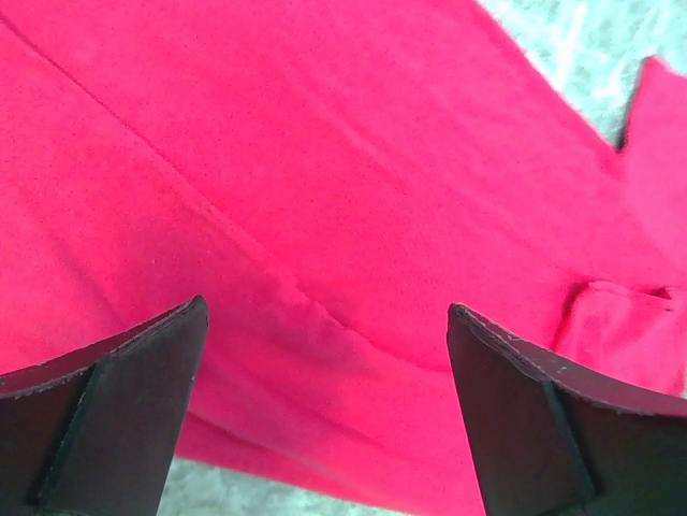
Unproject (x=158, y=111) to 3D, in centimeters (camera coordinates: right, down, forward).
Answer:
(-8.0, -6.5, 18.3)

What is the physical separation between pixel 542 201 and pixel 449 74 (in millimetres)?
120

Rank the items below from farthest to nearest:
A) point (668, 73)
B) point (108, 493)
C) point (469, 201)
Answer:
point (668, 73)
point (469, 201)
point (108, 493)

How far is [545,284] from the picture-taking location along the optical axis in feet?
1.047

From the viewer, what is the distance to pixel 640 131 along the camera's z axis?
1.169 feet

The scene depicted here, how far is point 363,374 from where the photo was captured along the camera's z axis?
0.821ft

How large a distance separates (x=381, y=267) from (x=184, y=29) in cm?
15.5

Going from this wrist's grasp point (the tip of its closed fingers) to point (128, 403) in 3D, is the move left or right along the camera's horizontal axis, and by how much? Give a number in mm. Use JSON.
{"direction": "left", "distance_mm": 43}

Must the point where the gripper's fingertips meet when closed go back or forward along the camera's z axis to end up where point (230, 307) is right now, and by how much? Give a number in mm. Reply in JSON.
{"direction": "forward", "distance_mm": 61}

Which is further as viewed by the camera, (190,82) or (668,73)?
(668,73)

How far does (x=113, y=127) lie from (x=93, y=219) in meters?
0.040

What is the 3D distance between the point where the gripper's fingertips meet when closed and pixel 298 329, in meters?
0.083

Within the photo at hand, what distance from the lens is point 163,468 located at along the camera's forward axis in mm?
116

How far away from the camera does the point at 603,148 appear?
0.334 m

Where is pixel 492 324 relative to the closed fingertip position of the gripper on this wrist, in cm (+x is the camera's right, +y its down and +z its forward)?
(4.9, 0.0, -2.9)

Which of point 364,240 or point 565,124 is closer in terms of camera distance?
point 364,240

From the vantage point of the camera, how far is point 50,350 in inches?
6.93

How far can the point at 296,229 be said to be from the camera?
0.221 meters

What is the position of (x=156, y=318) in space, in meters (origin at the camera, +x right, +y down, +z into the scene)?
(-0.055, 0.017, 0.124)

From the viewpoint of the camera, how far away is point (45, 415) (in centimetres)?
7.0

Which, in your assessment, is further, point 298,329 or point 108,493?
point 298,329

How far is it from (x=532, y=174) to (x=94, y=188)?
10.78 inches

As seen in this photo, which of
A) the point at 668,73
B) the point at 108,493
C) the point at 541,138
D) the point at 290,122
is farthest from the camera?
the point at 668,73

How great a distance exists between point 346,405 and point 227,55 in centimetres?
19.7

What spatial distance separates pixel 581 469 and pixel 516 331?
26.3 centimetres

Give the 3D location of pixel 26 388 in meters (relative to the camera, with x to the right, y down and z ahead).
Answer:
(-0.054, 0.022, 0.071)

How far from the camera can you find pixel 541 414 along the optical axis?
7.8cm
